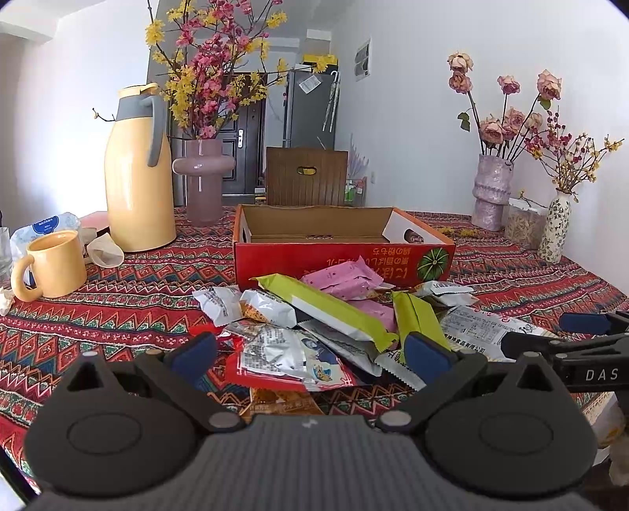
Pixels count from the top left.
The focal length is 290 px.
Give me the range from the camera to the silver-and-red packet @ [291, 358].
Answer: 19.6 cm
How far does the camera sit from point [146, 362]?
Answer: 8.0 cm
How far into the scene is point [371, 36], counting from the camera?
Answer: 187.0 cm
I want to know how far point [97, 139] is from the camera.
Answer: 212.0 cm
